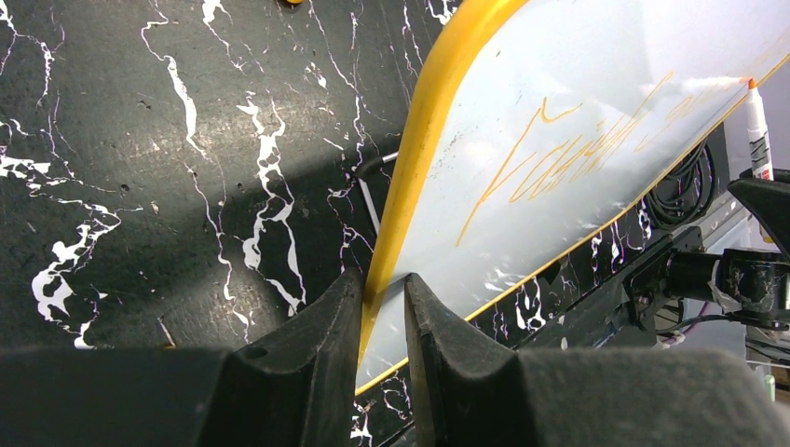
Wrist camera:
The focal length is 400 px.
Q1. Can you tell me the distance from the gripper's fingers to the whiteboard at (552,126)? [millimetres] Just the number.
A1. 76

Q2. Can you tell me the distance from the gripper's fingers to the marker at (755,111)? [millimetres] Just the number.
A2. 281

